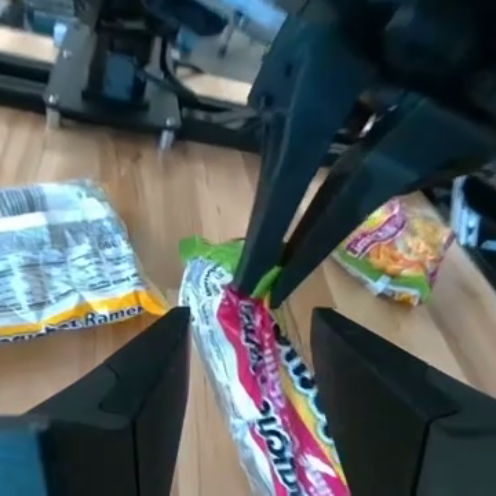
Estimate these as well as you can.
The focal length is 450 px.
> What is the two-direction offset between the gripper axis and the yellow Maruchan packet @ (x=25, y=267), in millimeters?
Left by 116 mm, then down by 37 mm.
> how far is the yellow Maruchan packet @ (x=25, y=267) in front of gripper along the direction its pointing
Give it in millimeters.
131 mm.
